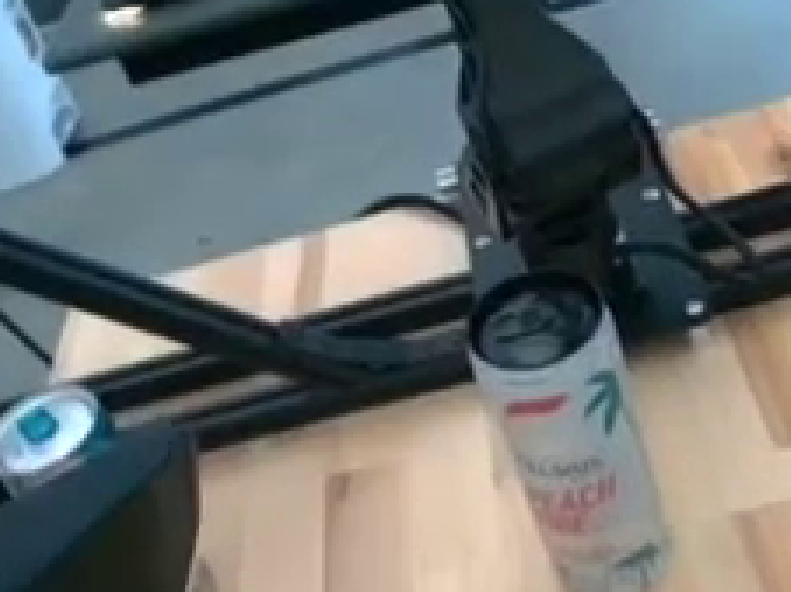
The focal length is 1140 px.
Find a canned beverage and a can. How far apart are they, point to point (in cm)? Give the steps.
Canned beverage: at (54, 425), depth ~ 50.1 cm
Can: at (544, 338), depth ~ 42.7 cm
Offset across the image ~ 21.6 cm
Depth offset = 50.1 - 42.7 = 7.4 cm
Total distance = sqrt(offset across the image**2 + depth offset**2) = sqrt(21.6**2 + 7.4**2) = 22.8 cm
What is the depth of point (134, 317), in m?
0.59
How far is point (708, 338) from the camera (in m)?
0.62
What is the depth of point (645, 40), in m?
2.49
